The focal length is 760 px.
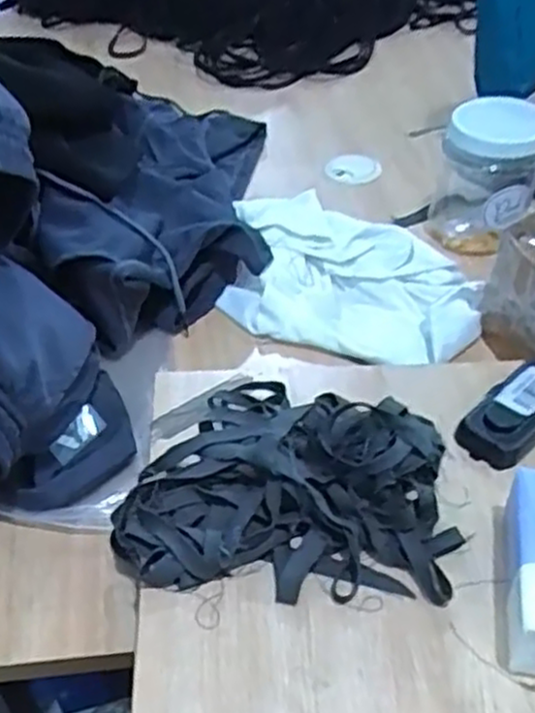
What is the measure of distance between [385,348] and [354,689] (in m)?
0.356

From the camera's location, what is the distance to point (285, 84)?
3.737 ft

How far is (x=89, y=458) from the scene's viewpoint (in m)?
0.604

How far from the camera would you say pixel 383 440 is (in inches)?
20.67

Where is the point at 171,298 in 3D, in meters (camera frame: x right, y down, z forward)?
(-0.090, -0.051, 0.714)

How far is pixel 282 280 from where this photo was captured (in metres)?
0.755

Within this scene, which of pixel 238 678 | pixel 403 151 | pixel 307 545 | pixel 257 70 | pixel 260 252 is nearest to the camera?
pixel 238 678

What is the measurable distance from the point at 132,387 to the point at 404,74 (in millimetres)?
721

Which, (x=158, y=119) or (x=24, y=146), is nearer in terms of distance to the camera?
(x=24, y=146)

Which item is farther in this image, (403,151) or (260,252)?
(403,151)

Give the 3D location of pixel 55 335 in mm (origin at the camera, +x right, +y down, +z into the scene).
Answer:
(-154, -15, 549)

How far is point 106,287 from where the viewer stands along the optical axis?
2.135ft

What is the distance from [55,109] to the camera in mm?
703

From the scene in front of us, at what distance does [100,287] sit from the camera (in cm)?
64.7

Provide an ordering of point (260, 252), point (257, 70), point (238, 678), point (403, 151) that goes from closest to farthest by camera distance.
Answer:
point (238, 678), point (260, 252), point (403, 151), point (257, 70)

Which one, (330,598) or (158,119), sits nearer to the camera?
(330,598)

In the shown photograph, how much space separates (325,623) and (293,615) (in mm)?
21

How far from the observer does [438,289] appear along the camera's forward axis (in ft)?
2.550

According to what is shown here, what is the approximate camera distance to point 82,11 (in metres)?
1.348

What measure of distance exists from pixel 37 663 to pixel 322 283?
1.475 feet

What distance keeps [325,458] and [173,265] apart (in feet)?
0.927

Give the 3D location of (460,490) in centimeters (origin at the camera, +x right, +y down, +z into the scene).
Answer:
(13.6, 9.7, 55.4)

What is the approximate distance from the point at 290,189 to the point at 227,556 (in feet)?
1.874
